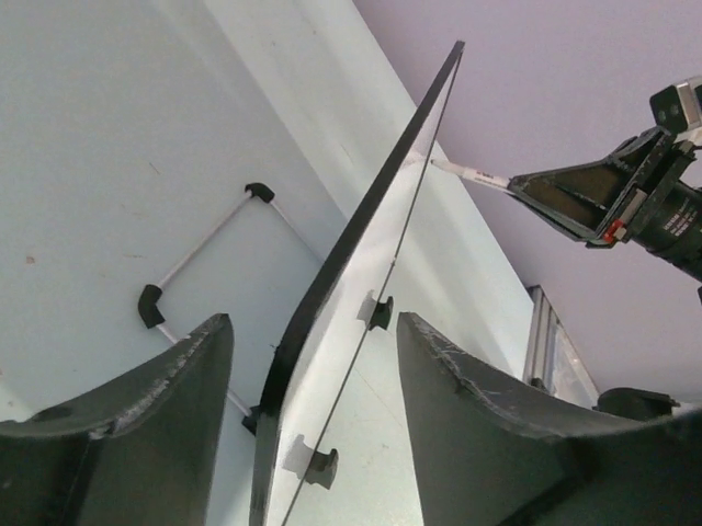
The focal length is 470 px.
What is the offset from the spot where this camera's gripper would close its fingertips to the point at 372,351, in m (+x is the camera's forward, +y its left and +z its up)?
(0.276, -0.030, -0.060)

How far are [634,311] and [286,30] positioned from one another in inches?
27.27

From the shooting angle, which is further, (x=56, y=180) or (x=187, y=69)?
(x=187, y=69)

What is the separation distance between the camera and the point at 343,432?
0.36 metres

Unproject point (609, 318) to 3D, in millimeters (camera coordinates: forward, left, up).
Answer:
(820, -433, -93)

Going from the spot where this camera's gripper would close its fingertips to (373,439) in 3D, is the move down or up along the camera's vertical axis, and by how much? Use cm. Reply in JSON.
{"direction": "down", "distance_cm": 12.6}

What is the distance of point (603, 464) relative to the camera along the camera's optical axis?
4.3 centimetres

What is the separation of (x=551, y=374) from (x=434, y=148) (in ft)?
1.24

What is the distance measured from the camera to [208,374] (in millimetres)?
98

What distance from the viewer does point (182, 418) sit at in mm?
79

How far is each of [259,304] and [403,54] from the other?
0.53m

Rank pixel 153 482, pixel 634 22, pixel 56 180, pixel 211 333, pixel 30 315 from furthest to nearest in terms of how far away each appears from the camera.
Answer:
1. pixel 634 22
2. pixel 56 180
3. pixel 30 315
4. pixel 211 333
5. pixel 153 482

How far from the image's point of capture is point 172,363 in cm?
9.6

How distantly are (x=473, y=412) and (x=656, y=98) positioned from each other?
43.1 cm

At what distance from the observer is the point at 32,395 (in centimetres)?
21.4

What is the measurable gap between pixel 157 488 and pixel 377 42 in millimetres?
749

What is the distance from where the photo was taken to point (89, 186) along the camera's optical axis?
0.27 metres

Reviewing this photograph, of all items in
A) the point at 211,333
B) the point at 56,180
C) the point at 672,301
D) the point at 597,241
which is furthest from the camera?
the point at 672,301

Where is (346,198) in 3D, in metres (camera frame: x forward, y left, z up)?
(0.473, 0.006, 0.064)

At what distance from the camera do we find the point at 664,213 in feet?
1.27

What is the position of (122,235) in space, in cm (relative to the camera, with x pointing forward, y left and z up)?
(27.6, 13.8, 1.7)

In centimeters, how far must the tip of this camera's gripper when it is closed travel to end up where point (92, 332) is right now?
16.0

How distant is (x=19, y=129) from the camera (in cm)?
25.0

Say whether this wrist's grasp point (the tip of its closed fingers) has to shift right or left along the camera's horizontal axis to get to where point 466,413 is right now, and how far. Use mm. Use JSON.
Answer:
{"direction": "right", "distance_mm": 30}

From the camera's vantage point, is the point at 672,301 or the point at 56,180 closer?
the point at 56,180

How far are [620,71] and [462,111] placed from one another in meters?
0.20

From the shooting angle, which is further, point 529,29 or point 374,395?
point 529,29
